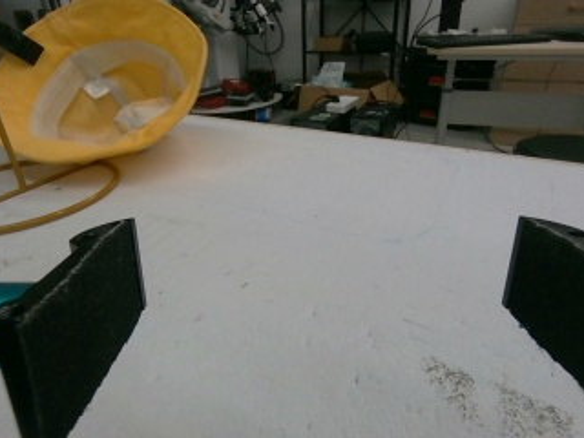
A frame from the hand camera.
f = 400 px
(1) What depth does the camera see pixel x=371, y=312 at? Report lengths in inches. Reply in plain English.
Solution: Roughly 7.5in.
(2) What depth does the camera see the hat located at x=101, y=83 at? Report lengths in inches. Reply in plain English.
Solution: Roughly 17.4in.
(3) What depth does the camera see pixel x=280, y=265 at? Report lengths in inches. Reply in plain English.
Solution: Roughly 9.0in.
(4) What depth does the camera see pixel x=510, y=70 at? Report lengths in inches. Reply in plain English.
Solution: Roughly 89.1in.
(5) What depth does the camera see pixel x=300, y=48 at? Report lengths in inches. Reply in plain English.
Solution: Roughly 119.0in.
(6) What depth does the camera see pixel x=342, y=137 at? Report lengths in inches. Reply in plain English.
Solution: Roughly 17.4in.
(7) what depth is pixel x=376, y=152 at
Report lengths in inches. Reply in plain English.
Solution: Approximately 15.5in.
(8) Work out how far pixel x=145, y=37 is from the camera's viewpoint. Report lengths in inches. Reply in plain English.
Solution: Pixel x=145, y=37 sits about 17.5in away.
